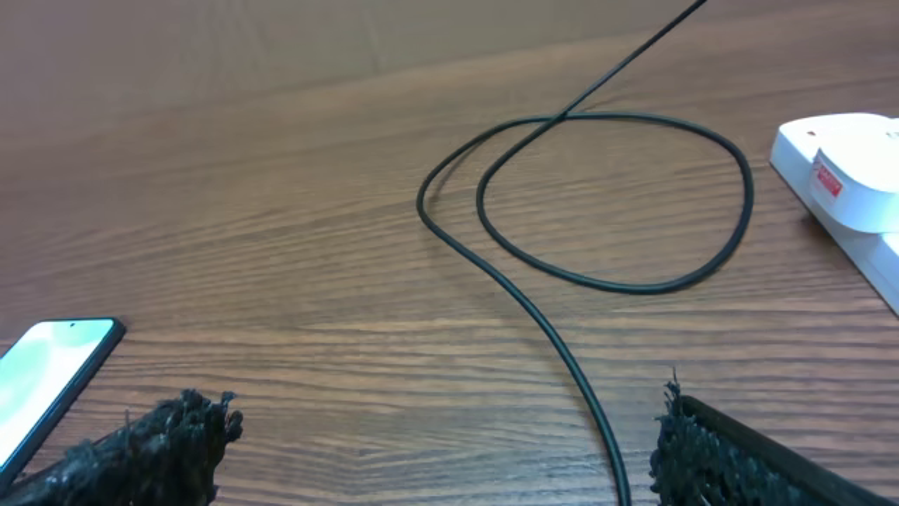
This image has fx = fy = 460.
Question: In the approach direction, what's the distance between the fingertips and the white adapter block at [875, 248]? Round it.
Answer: 12 centimetres

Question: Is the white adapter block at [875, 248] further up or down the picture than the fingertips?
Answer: Up

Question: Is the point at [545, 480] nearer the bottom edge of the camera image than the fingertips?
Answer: Yes

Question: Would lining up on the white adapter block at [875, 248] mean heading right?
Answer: Yes

